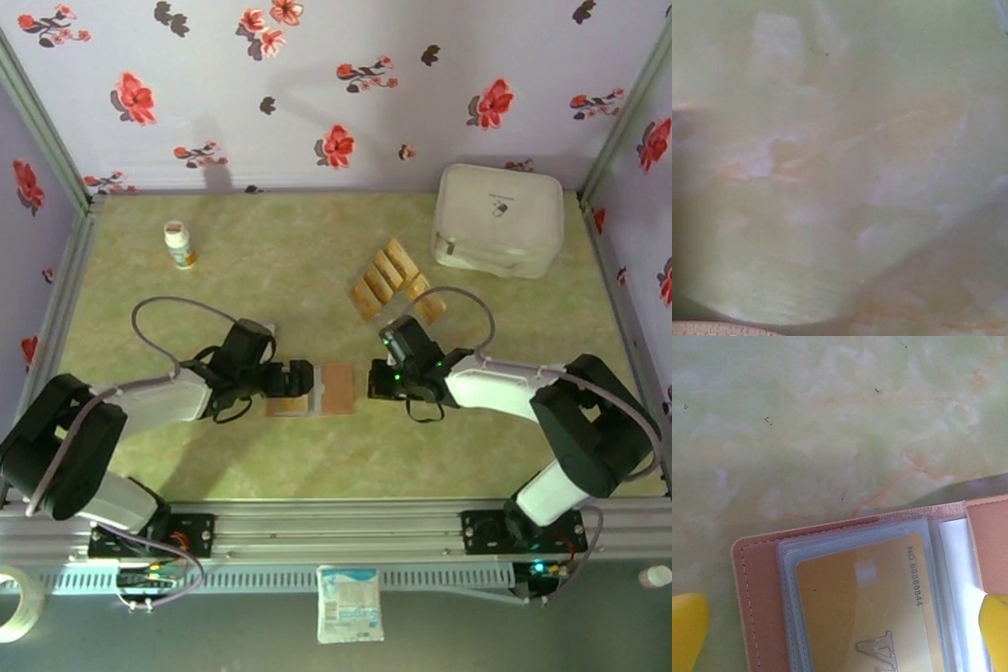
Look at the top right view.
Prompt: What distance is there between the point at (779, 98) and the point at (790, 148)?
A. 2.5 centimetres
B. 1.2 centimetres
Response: B

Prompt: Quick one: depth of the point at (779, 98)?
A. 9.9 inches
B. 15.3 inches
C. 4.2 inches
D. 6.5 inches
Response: C

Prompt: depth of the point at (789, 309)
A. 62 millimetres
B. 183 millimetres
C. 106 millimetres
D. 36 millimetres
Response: C

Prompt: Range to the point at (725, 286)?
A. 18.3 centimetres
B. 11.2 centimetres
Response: B

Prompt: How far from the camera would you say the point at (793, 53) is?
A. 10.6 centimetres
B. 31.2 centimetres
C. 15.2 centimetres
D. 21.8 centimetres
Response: A

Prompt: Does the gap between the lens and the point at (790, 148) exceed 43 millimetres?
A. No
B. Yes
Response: B

